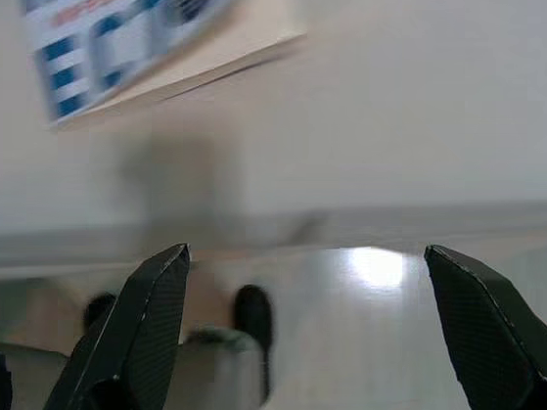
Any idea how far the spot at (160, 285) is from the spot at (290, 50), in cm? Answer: 15.8 cm.
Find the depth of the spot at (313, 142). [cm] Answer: 20.6 cm.
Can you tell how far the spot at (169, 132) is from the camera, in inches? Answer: 8.5 in.
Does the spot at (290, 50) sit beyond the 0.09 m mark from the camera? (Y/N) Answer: Y.
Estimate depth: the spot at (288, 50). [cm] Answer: 20.6 cm.
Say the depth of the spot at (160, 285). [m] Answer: 0.086 m.
